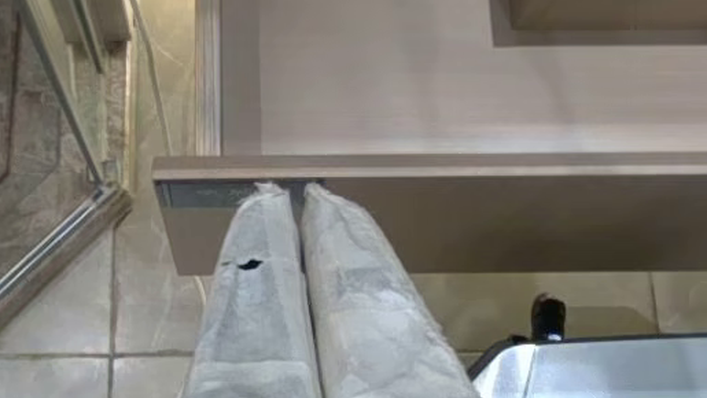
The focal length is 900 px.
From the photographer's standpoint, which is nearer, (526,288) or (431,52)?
(431,52)

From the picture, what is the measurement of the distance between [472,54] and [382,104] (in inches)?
3.58

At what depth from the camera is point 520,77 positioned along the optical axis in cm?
77.3

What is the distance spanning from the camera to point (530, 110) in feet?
2.509

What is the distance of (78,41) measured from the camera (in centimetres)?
84.4

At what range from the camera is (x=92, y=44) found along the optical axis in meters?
0.882

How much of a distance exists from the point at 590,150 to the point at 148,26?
52.0 cm

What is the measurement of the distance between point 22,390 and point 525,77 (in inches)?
21.99

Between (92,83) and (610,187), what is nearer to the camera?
(610,187)

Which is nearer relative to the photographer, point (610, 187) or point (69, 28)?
point (610, 187)

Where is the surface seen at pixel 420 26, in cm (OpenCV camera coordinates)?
(5.0, -14.2, 77.3)

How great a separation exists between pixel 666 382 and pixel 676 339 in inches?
1.36

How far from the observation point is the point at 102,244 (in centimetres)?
91.8

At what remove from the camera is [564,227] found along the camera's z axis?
62.1cm

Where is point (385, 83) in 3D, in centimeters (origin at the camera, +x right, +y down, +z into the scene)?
(2.0, -9.3, 75.1)

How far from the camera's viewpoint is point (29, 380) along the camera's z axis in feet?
2.790

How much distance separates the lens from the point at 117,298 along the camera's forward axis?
900mm
